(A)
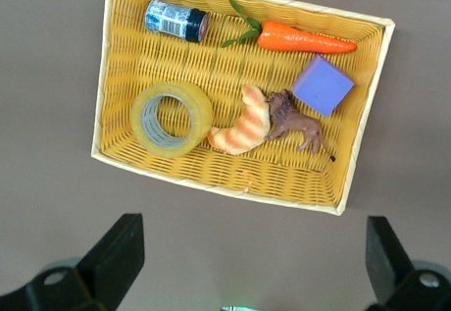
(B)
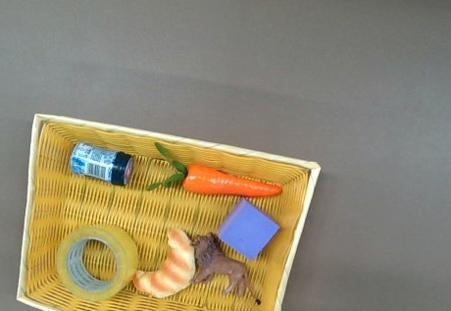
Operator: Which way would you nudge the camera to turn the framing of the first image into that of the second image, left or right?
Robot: right
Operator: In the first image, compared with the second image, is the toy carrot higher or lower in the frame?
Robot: higher
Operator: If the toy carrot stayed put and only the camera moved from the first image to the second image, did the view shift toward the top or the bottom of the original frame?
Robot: the top
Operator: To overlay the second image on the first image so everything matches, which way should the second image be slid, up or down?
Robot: up
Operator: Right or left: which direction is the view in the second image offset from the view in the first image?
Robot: right
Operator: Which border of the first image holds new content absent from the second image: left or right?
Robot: left
